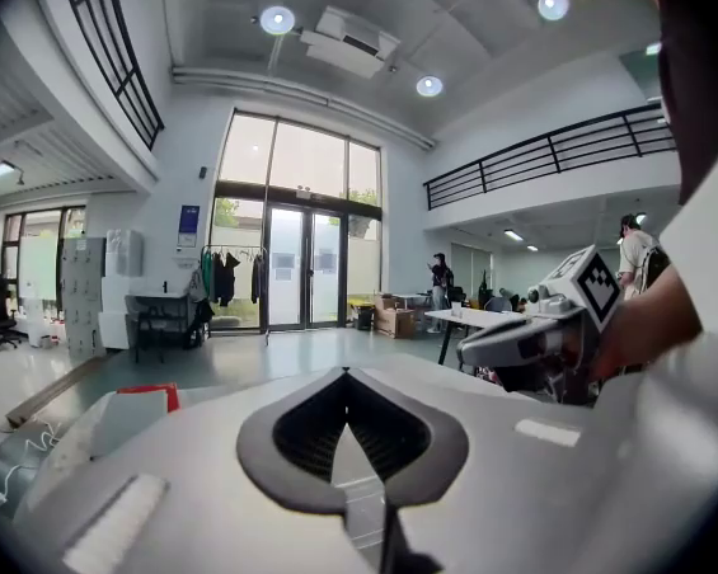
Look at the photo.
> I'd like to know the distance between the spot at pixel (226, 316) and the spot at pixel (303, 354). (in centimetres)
165.5 cm
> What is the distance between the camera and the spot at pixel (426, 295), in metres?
4.169 m
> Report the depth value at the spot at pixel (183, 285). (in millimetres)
2249 mm
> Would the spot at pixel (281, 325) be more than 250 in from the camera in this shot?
No
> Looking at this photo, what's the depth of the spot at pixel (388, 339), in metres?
3.443 m
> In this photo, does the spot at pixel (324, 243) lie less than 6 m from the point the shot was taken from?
Yes
